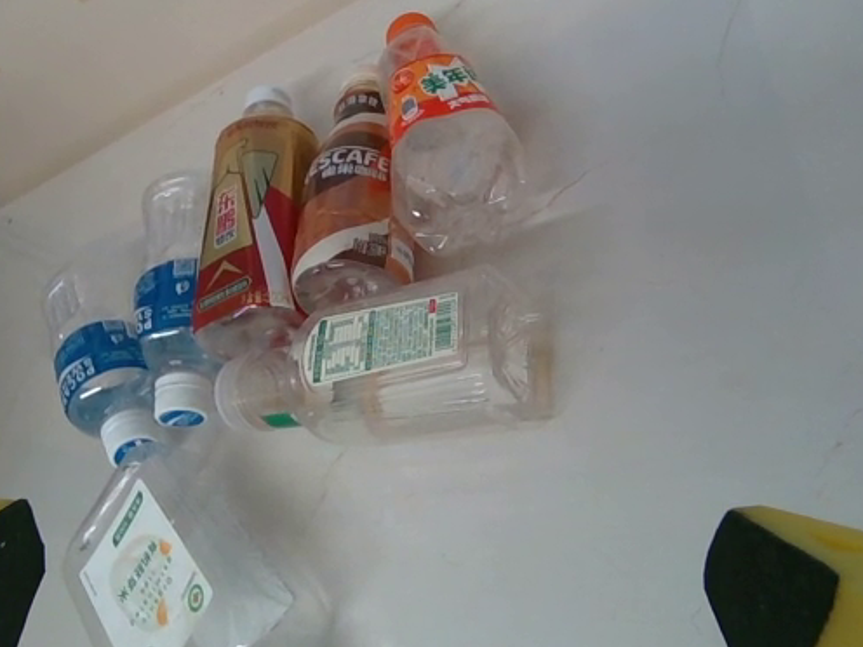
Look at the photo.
[request] Suppose the image were accidentally flipped horizontally. Would the blue label at 167,287 then show up to the right or left of the white label at 388,336?
[reply] Right.
[request] Relative to the blue label at 167,287, is steering to the left a move toward or away from it?
[reply] Toward.
[request] If you flipped this picture across its vertical axis, on which side of the blue-labelled bottle at 176,200 would the white label at 388,336 be: left or right?
[reply] Left.
[request] If this photo were printed as a transparency, would the blue-labelled bottle at 176,200 appear on the left or right when viewed face-up?
[reply] Left.
